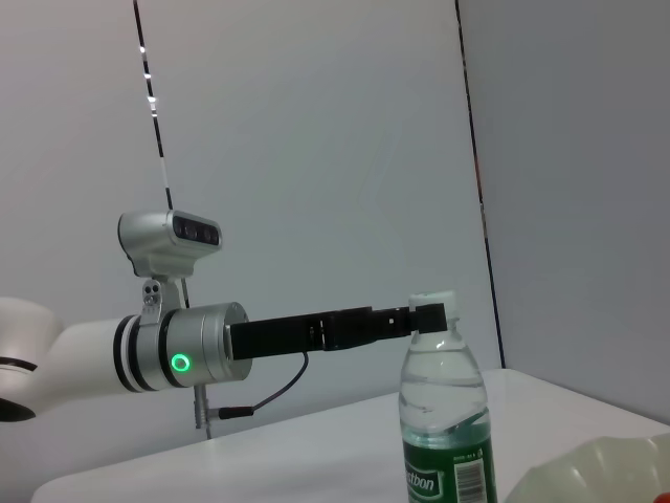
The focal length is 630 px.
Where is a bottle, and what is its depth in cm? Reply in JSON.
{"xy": [445, 424], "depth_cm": 41.4}
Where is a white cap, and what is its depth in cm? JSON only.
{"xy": [438, 298], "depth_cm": 42.1}
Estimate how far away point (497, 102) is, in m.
0.80
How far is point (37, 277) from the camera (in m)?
0.73
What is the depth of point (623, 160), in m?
0.62
